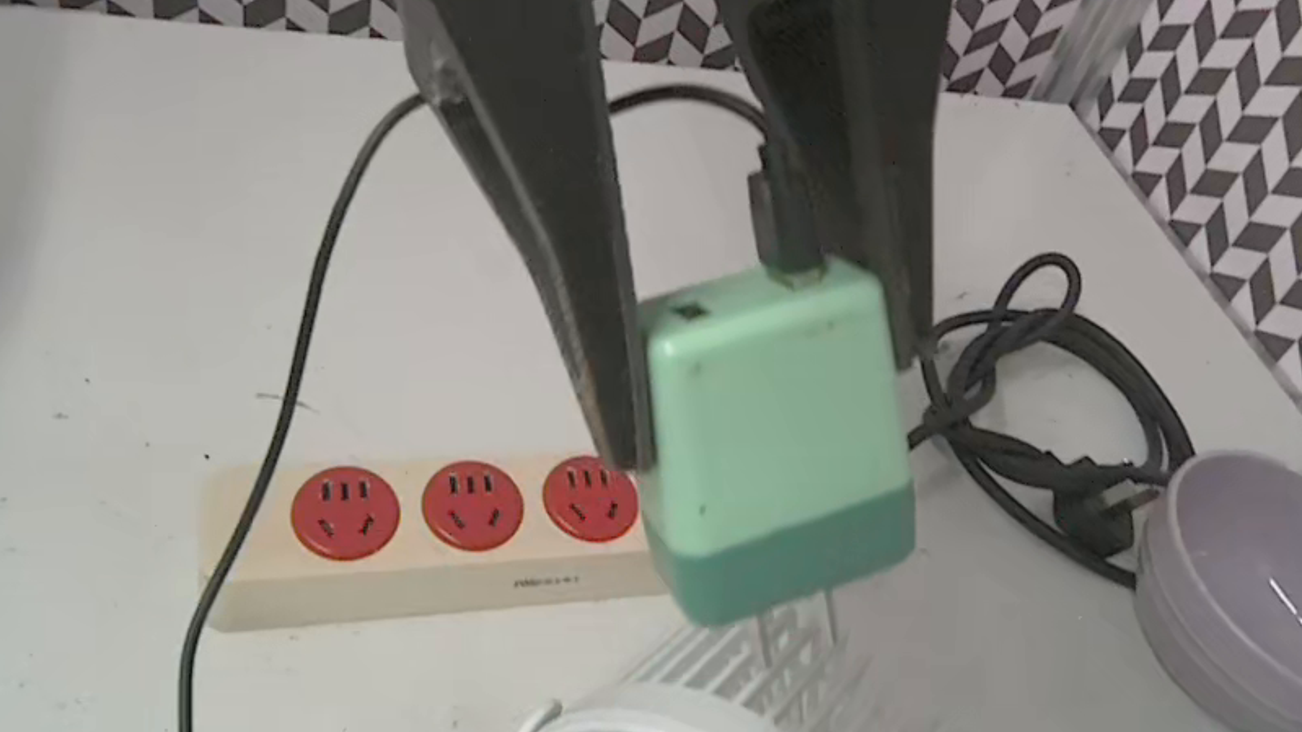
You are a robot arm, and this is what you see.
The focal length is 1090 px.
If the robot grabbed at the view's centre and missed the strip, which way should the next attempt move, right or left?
left
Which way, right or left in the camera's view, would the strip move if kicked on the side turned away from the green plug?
right
